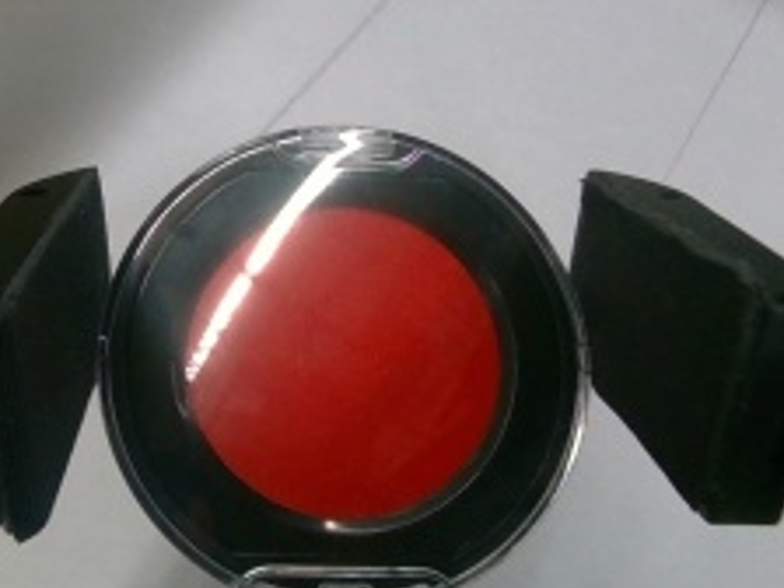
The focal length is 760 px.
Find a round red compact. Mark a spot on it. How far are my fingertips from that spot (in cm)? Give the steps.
Where the fingertips would meet: at (324, 258), depth ~ 10.8 cm
Round red compact: at (344, 369), depth ~ 8.9 cm
Ahead = object depth - fingertip depth = 8.9 - 10.8 = -1.9 cm
Right of the fingertips ~ 0.2 cm
Down from the fingertips ~ 1.4 cm
Distance = sqrt(ahead**2 + right**2 + down**2) = sqrt((-1.9)**2 + 0.2**2 + 1.4**2) = 2.4 cm
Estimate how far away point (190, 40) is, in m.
0.211
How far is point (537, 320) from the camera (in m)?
0.090
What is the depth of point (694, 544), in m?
0.159
